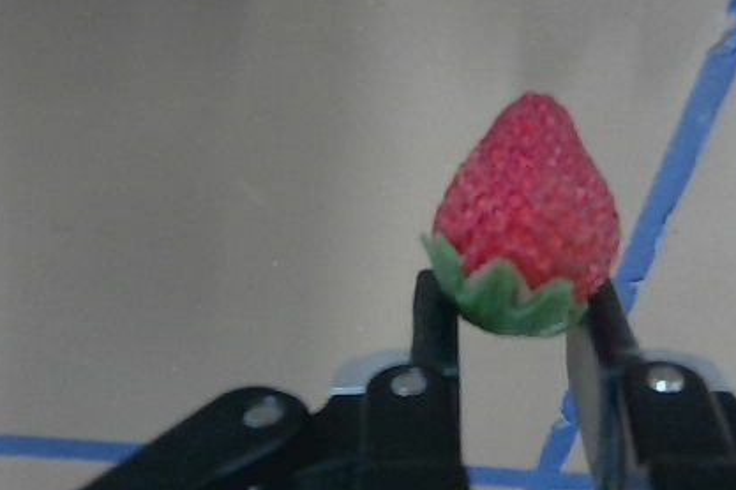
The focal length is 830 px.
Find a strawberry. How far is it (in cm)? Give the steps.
Location: (521, 247)
Opposite edges: (458, 169), (604, 279)
Apparent size = sqrt((604 - 458)^2 + (279 - 169)^2) = 183 px
True size ≈ 3.3 cm
Depth = focal length * true size / apparent size = 830 * 3.3 / 183 = 15.0 cm
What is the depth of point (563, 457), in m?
0.280
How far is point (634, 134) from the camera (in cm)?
21.7
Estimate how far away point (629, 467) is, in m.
0.098
